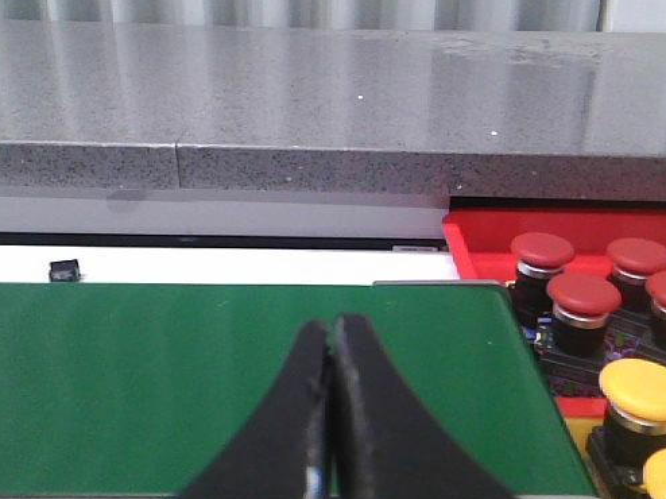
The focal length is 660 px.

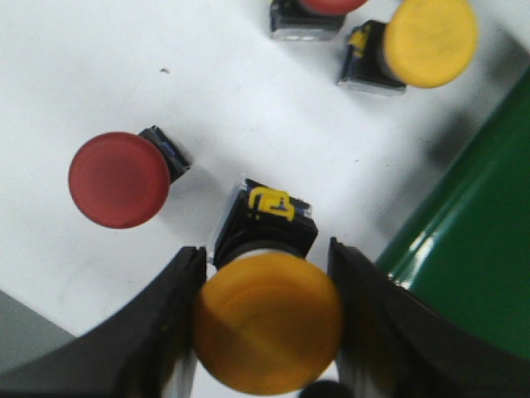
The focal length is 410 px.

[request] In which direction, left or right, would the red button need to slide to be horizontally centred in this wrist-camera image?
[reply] right
